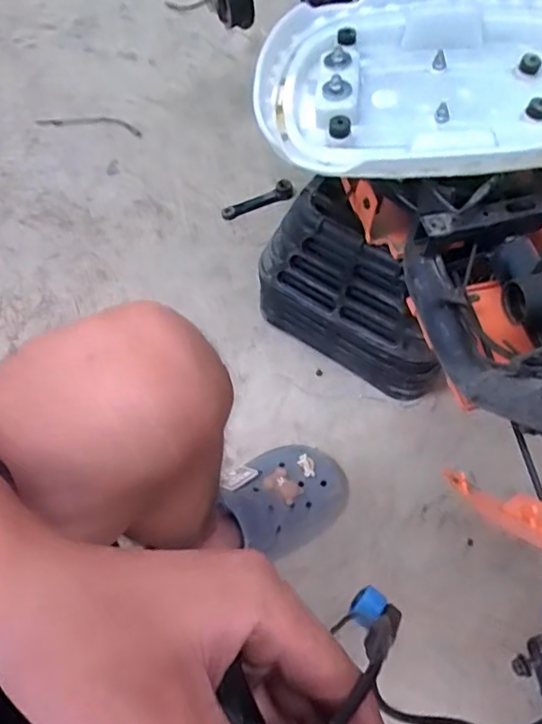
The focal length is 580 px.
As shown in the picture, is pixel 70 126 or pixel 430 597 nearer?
pixel 430 597

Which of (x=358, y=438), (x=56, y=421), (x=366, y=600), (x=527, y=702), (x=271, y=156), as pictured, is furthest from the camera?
(x=271, y=156)

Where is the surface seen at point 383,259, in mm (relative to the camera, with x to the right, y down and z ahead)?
(121, -110, 627)

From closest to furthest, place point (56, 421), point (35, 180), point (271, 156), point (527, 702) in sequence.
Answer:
1. point (56, 421)
2. point (527, 702)
3. point (35, 180)
4. point (271, 156)

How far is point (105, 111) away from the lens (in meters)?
0.979

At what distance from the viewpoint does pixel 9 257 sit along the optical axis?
0.870 metres

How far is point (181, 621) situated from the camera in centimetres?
16.5

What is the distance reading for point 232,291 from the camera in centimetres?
86.1

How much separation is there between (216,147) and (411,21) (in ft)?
1.582

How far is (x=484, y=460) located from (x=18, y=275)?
694 millimetres

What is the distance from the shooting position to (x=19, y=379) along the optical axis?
0.276 metres

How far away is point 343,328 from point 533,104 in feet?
0.993

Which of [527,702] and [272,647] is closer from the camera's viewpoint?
[272,647]

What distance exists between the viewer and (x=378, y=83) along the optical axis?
595 mm

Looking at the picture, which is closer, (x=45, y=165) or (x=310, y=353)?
(x=310, y=353)

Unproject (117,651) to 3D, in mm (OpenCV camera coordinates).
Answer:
(-41, 78, 157)

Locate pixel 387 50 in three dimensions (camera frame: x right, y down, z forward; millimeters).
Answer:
(124, -328, 622)

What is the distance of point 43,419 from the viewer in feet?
0.871

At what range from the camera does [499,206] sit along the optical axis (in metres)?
0.531

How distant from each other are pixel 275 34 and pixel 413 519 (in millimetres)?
555

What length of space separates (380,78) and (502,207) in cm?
19.0

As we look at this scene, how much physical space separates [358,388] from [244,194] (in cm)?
38.1

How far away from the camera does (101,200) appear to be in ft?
3.153
